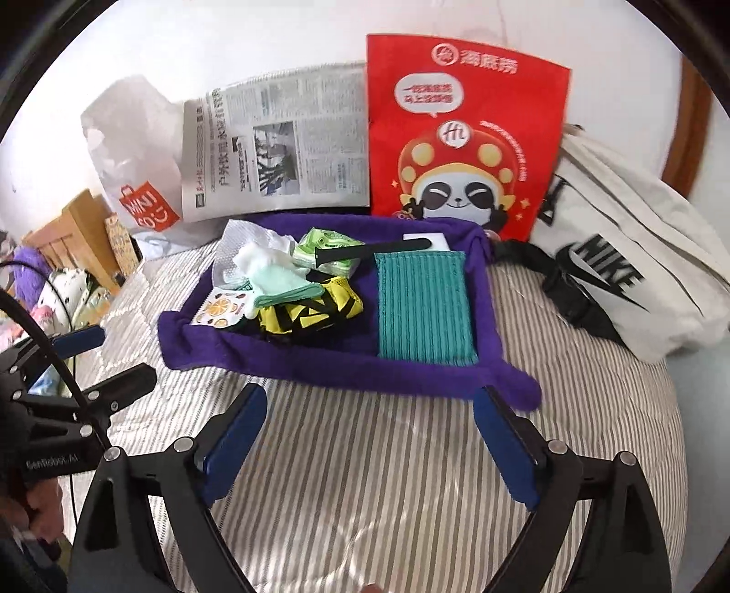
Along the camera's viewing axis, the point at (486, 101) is 22.5 centimeters out.
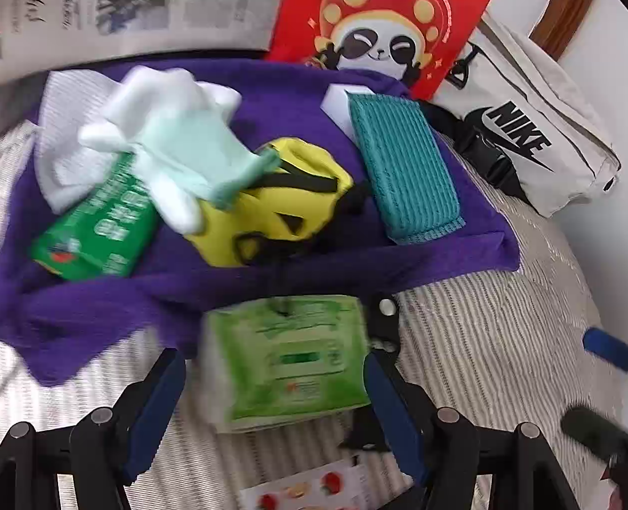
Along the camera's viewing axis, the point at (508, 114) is 30.7 centimeters out.
